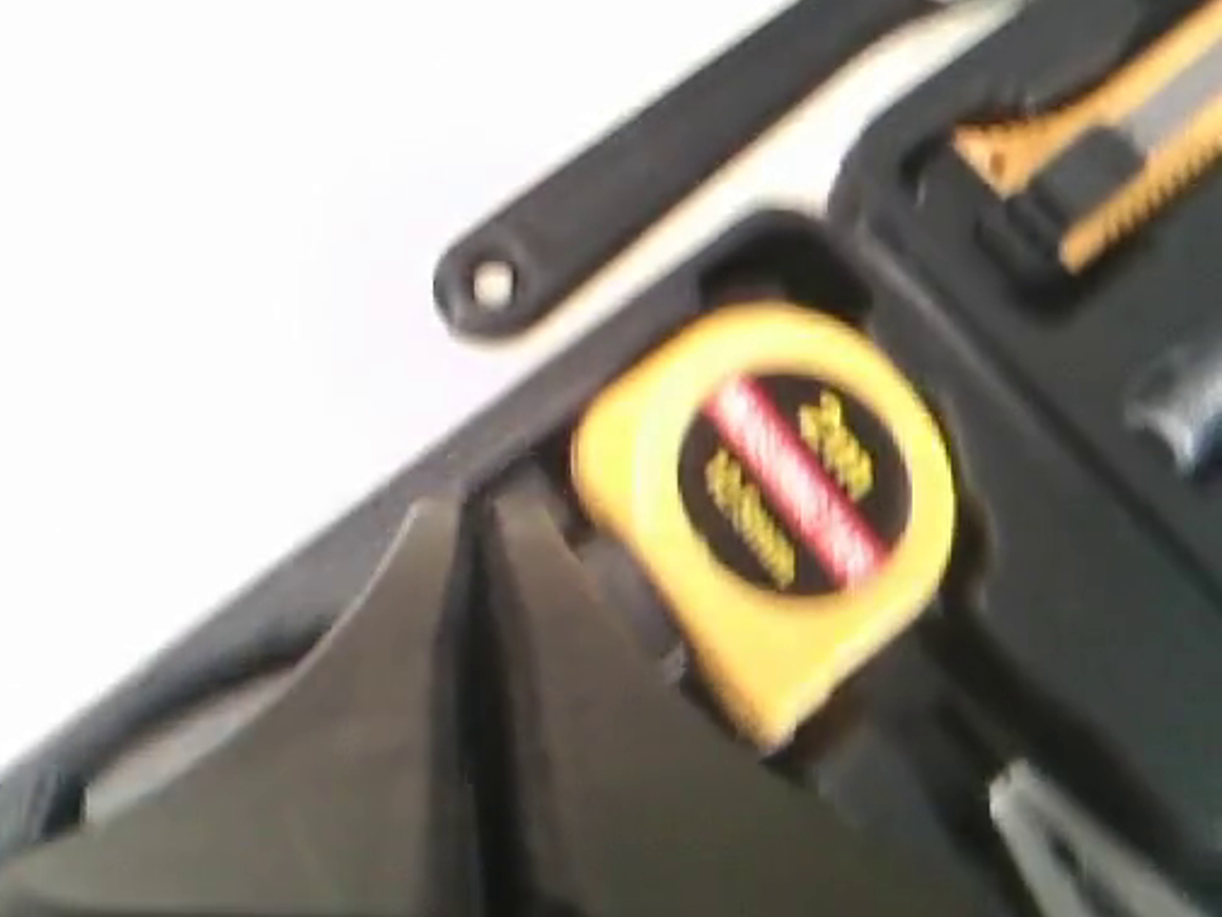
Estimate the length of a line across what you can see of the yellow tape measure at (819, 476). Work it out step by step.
True span ≈ 6.1 cm
Edges: (659, 587), (925, 405)
Span in the image = √((925 − 659)² + (587 − 405)²) = 322 px
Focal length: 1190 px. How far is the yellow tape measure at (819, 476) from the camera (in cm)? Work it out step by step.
Distance from the camera = focal length × true span / span in the image = 1190 × 6.1 / 322 = 22.5 cm
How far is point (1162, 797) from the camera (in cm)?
20.4
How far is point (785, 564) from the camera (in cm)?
21.2
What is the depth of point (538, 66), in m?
0.270
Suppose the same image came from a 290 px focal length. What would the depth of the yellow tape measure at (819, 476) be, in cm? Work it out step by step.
Distance from the camera = focal length × true span / span in the image = 290 × 6.1 / 322 = 5.5 cm
